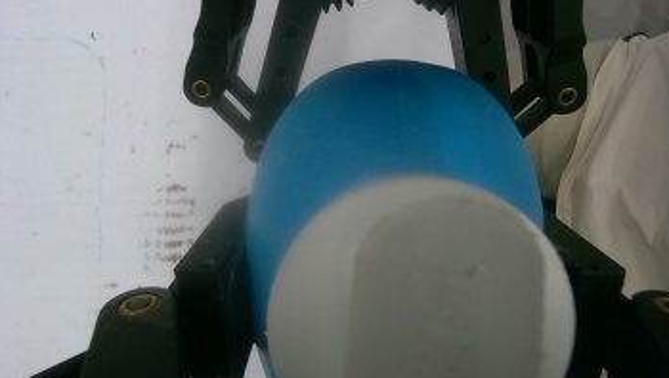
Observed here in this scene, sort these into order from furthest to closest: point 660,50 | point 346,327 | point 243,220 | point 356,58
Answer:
1. point 660,50
2. point 356,58
3. point 243,220
4. point 346,327

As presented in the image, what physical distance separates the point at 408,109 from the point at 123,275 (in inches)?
13.12

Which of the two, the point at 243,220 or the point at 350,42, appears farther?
the point at 350,42

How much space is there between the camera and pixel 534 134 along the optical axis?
17.76 inches

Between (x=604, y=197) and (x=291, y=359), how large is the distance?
0.43m

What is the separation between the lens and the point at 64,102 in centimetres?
34.3

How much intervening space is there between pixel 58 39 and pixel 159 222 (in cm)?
17.3

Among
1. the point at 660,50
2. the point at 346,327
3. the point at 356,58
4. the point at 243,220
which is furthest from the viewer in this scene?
the point at 660,50

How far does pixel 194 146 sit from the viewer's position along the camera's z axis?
0.34m

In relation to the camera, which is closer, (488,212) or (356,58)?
(488,212)

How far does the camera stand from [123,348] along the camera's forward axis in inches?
2.39

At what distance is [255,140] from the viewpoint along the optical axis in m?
0.11

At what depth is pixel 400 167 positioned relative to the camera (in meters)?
0.07

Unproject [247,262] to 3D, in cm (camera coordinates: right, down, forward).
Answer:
(-1.8, 1.5, 8.4)

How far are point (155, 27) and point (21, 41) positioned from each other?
0.11 metres

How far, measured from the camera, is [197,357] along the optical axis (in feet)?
0.25

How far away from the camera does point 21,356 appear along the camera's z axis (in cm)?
34.2

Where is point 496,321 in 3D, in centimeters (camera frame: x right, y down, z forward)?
(2.3, 1.9, 5.9)

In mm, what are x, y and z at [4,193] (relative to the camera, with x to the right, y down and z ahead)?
(-274, 4, 344)

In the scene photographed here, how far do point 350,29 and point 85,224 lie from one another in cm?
26.9

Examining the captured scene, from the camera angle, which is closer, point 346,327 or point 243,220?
point 346,327

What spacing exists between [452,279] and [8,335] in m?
0.42

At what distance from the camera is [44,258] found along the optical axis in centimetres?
34.2
